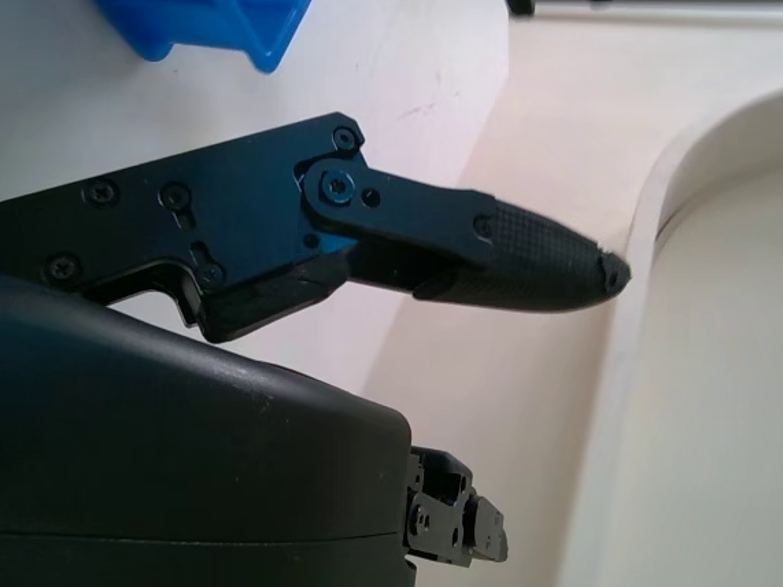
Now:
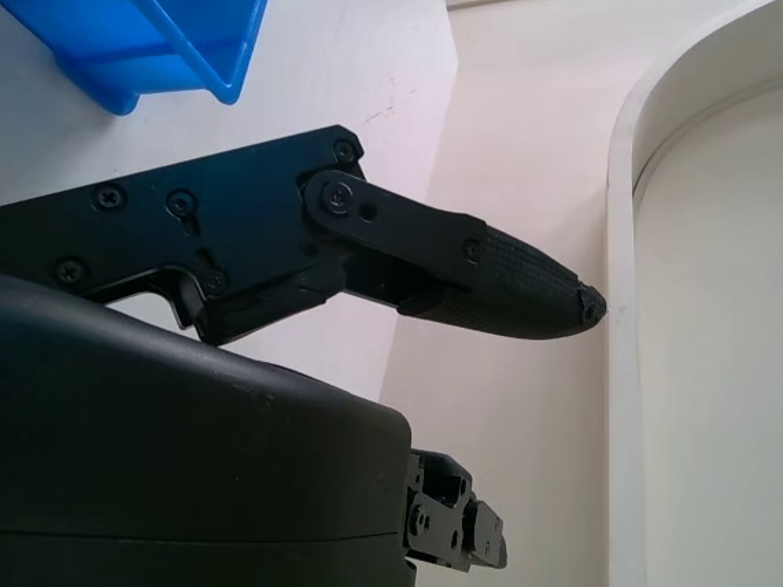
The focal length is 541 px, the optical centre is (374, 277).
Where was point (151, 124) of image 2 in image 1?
[180, 76]
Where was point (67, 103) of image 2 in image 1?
[97, 38]
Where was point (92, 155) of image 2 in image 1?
[113, 98]
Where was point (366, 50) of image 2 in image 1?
[418, 42]
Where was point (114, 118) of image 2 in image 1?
[144, 63]
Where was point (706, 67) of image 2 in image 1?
[759, 128]
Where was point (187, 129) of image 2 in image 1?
[217, 89]
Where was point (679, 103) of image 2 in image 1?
[723, 159]
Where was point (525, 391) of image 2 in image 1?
[509, 419]
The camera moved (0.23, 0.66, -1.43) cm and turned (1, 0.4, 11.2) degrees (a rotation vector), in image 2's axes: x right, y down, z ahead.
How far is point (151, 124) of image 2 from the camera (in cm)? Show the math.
In image 1: (180, 76)
Lens distortion: small
Corrected for the turn = (180, 76) rotated by (-1, -0.4, -11.2) degrees = (142, 128)
Parallax in x = 142 - 151 = -9 px, too small to triangulate
Depth: about 29.0 cm
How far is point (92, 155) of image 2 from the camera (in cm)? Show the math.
In image 1: (113, 98)
Lens distortion: small
Corrected for the turn = (113, 98) rotated by (-1, -0.4, -11.2) degrees = (81, 162)
Parallax in x = 81 - 92 = -11 px
Pixels from centre = 81 - 374 = -293 px
Depth = (focal length * move right - pixels from centre * move ahead) / parallax = (541 * 0.23 - (-293) * (-1.43)) / (-11) = (124.43 - 418.99) / (-11) = -294.56 / (-11) = 26.8 cm
